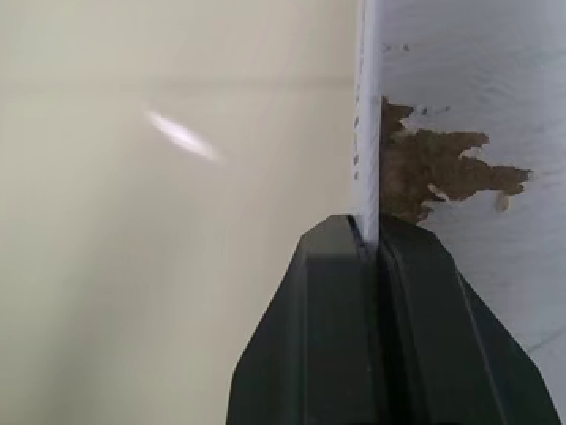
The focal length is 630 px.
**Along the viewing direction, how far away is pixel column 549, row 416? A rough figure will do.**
I'd say 63 mm.

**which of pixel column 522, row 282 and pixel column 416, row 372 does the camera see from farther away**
Probably pixel column 522, row 282.

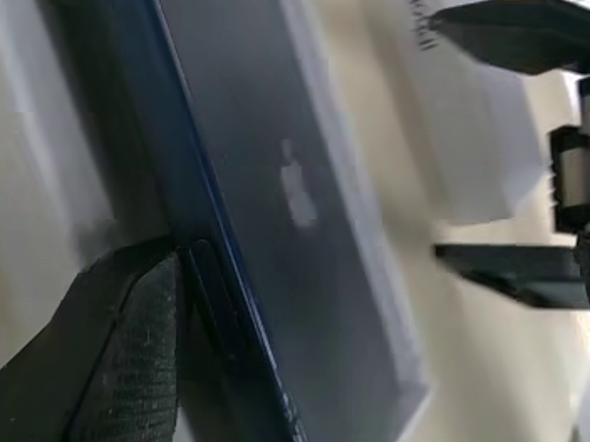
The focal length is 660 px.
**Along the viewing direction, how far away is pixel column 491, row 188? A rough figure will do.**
I'd say 301 mm.

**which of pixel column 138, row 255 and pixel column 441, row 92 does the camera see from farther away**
Probably pixel column 441, row 92.

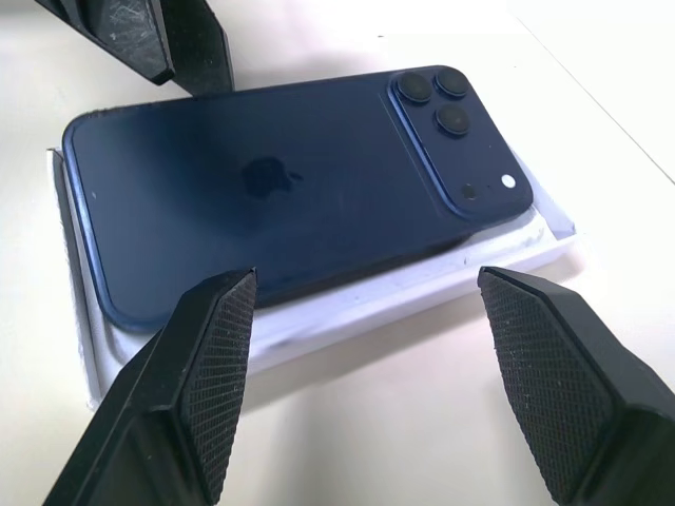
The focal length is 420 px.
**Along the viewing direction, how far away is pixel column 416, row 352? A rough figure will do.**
I'd say 149 mm.

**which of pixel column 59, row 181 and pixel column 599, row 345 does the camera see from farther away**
Probably pixel column 59, row 181.

